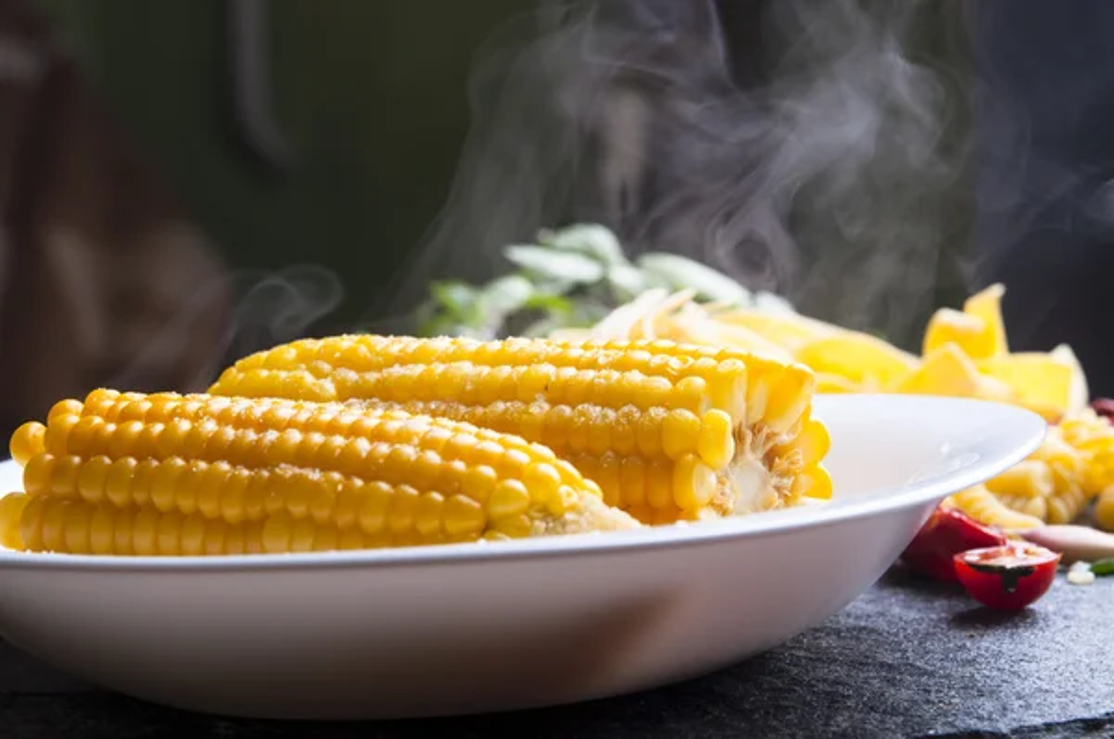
the corn cob seen at (589, 409) camera depth: 521 millimetres
